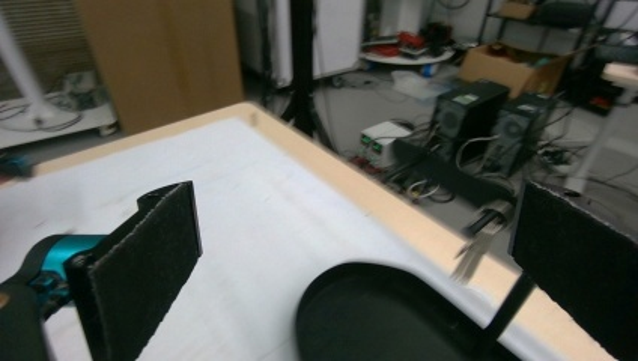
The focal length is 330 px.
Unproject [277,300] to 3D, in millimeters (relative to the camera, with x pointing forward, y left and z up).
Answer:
(354, 45, -131)

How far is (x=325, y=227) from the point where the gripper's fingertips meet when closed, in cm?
33.4

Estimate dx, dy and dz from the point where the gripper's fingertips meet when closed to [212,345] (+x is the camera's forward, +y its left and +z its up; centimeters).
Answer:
(20.3, 11.1, -15.4)

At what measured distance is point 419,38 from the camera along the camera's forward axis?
2.722 metres

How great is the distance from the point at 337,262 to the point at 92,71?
2426 mm

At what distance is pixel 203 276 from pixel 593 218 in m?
0.379

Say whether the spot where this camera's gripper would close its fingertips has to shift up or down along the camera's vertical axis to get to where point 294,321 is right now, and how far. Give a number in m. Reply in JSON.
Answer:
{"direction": "down", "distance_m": 0.126}

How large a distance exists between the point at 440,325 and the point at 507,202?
0.611 feet

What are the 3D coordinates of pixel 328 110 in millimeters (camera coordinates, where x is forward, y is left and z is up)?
(2255, -69, 477)

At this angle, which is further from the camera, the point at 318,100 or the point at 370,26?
the point at 370,26

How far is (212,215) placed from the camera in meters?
0.458

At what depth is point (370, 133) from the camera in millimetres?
1674

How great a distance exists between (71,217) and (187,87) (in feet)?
5.439

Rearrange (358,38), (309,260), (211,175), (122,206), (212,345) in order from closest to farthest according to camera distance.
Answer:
(212,345), (309,260), (122,206), (211,175), (358,38)

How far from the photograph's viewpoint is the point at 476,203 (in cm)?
21.5

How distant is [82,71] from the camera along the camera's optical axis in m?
2.084

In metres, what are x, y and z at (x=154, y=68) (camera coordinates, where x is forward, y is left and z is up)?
(1.773, 0.897, 0.608)

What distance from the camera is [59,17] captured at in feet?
6.191

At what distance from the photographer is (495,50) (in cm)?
239.4

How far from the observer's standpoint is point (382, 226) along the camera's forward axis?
0.444m

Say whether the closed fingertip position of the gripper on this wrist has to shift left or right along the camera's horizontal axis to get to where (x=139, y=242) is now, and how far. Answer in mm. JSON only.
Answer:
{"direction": "left", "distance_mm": 44}

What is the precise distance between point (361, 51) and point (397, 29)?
37.8 centimetres

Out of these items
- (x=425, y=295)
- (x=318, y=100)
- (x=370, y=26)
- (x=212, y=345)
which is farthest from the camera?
(x=370, y=26)

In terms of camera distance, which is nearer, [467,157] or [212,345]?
[212,345]

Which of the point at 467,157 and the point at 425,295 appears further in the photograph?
the point at 467,157

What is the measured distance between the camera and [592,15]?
2104mm

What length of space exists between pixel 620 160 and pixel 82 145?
300.2cm
